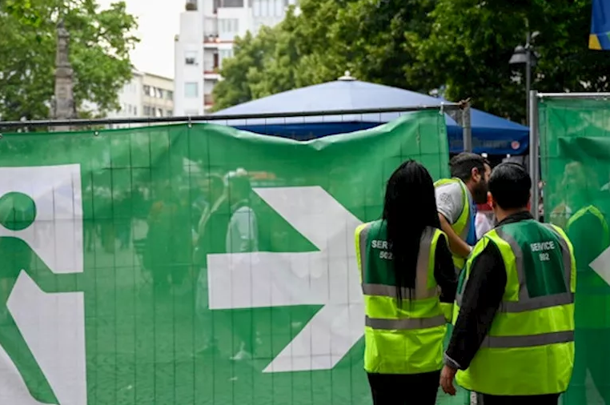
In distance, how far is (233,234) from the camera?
7170 millimetres

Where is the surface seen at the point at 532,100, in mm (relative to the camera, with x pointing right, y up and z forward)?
(1284, 576, 7010)

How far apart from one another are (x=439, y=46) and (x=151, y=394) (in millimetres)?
21011

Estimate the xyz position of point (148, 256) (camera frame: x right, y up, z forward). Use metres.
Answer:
(-0.90, -0.31, 7.19)

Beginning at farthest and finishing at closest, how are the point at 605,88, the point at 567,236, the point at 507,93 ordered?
the point at 507,93 > the point at 605,88 > the point at 567,236

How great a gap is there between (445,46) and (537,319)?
2181 centimetres

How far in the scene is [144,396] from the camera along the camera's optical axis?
713 cm

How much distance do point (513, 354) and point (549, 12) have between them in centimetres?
1815

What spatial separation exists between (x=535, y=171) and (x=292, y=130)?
217 centimetres

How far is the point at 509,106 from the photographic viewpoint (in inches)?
1135

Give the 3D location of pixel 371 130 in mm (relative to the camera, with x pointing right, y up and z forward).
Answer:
(382, 418, 7214)

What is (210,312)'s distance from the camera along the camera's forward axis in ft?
23.5

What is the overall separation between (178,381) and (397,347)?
1.69 m

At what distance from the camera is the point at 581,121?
704cm

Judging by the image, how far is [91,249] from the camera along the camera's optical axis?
7.20 meters

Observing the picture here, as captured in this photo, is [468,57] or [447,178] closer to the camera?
[447,178]

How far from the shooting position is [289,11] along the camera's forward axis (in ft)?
222

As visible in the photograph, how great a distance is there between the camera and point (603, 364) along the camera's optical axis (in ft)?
22.9

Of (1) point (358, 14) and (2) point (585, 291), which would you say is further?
(1) point (358, 14)

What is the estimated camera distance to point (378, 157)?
719cm

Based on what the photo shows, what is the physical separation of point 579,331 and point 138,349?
2511 mm

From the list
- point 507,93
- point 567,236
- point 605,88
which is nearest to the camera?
point 567,236
